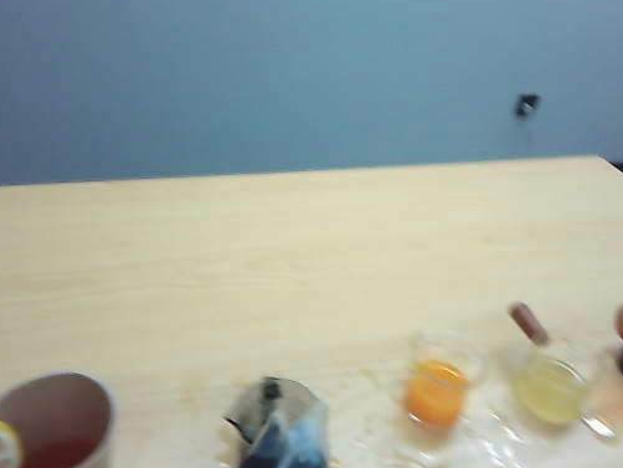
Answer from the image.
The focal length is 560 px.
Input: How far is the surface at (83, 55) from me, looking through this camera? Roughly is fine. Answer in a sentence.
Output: The image puts the surface at (83, 55) at a depth of 161 centimetres.
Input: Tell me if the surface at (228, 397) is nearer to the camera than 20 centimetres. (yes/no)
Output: No
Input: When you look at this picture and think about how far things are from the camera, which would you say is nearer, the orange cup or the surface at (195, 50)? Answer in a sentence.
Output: Between the surface at (195, 50) and the orange cup, the nearer to the camera turns out to be the orange cup.
